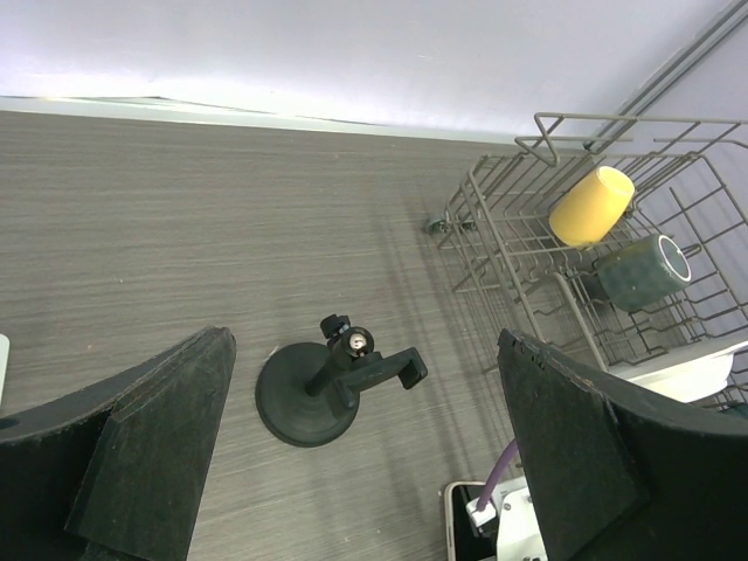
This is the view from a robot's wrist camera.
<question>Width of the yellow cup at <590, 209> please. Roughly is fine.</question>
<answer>77 millimetres.</answer>
